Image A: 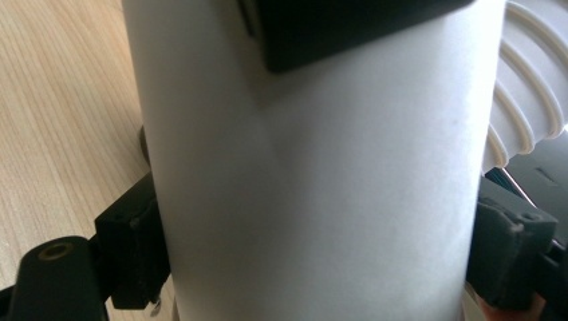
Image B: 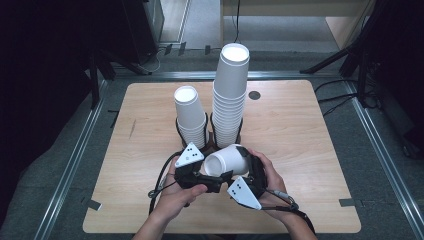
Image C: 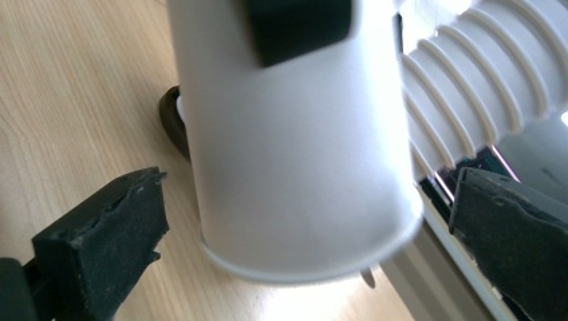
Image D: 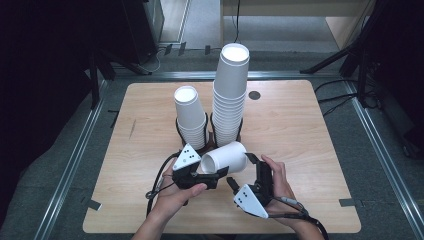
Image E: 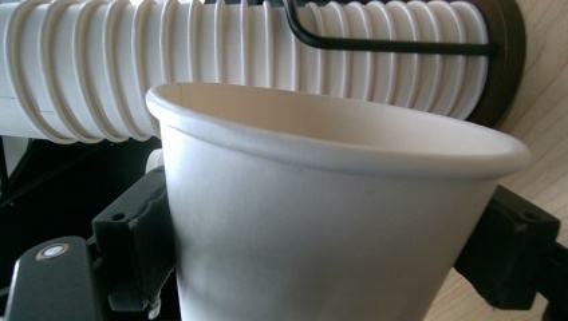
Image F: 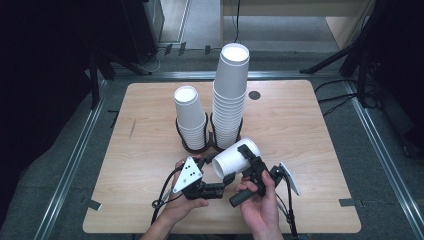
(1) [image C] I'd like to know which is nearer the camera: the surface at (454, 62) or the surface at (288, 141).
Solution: The surface at (288, 141)
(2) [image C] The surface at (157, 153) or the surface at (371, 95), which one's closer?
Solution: The surface at (371, 95)
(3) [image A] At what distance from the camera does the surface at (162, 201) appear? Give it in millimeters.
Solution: 63 mm
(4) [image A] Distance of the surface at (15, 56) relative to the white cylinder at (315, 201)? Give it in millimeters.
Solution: 253 mm
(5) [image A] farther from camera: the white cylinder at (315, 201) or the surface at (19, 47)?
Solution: The surface at (19, 47)
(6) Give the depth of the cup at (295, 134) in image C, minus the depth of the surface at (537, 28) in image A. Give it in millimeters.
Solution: -72 mm
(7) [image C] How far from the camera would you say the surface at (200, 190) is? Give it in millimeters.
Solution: 99 mm
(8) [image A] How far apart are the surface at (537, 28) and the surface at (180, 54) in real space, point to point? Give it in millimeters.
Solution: 174 mm
